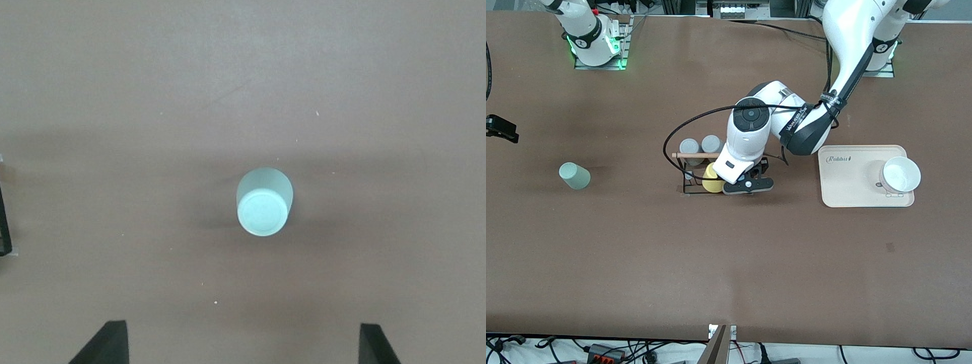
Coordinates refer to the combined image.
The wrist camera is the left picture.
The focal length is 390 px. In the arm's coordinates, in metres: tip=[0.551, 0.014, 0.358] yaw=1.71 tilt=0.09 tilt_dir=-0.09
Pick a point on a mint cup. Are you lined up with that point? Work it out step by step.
Mint cup: at (266, 202)
Spot straight below the gripper: (265, 193)
Gap right in the image ≈ 0.000 m
Gap up in the image ≈ -0.010 m
Image right, in the arm's axes = (cos(yaw), sin(yaw)) = (cos(1.71), sin(1.71)) = (-0.139, 0.990)
Image up, in the arm's axes = (-sin(yaw), cos(yaw)) = (-0.990, -0.139)
Move = gap right × image right + gap up × image up = 0.000 × (-0.139, 0.990) + (-0.010) × (-0.990, -0.139) = (0.010, 0.001) m
Goal = tip + move = (0.551, 0.014) + (0.010, 0.001) = (0.561, 0.015) m
Length of the move = √(0.010² + 0.001²) = 0.010 m
Lined up (within 0.02 m)? 0.010 < 0.02, so yes
